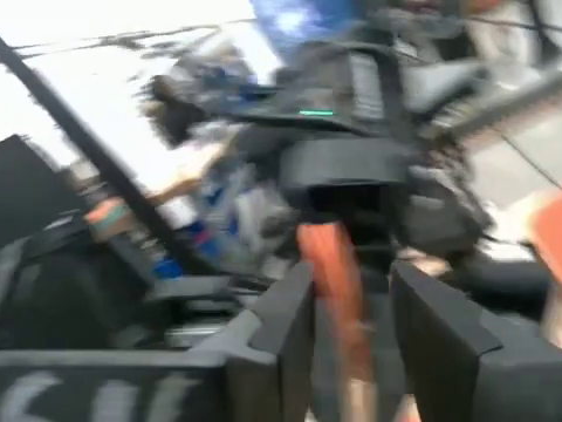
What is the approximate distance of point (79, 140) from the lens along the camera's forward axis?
1.685 ft

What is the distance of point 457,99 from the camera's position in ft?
3.150

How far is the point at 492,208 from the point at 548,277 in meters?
0.536

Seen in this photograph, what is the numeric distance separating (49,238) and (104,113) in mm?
3037

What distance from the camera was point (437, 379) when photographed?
0.076 m

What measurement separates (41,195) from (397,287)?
103.01 inches

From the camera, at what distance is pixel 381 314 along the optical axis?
0.154 metres

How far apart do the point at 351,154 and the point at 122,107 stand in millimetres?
3650

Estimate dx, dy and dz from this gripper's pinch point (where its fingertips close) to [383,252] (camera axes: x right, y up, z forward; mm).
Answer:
(29, -2, 75)

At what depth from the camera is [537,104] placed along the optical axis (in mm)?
2682

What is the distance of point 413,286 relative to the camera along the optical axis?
8.7 cm

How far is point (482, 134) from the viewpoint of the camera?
2.847 metres

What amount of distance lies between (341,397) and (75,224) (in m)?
0.688

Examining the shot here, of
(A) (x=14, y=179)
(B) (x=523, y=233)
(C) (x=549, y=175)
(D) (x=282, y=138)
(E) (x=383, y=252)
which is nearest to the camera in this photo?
(E) (x=383, y=252)

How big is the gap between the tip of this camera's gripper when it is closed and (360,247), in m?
0.079

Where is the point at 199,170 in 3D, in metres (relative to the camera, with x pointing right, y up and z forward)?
(-0.459, 0.232, 2.236)

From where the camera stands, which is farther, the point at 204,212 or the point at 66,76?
the point at 66,76

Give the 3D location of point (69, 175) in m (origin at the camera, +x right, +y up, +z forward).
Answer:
(-1.217, 0.208, 2.318)

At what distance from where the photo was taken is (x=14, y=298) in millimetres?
616

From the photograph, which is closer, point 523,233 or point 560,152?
point 523,233

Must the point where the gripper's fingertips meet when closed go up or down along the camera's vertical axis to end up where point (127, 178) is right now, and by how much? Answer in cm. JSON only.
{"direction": "up", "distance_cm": 6.3}

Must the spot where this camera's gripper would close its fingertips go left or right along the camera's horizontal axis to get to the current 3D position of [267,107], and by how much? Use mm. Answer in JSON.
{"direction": "left", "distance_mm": 29}

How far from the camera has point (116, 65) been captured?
3398mm

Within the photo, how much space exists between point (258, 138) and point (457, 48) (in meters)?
3.889

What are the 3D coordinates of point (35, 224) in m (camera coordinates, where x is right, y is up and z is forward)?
(-1.370, -0.076, 2.260)

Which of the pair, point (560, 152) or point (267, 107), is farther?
point (560, 152)

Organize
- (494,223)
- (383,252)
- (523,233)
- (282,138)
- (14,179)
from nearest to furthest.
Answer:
(383,252)
(282,138)
(523,233)
(494,223)
(14,179)
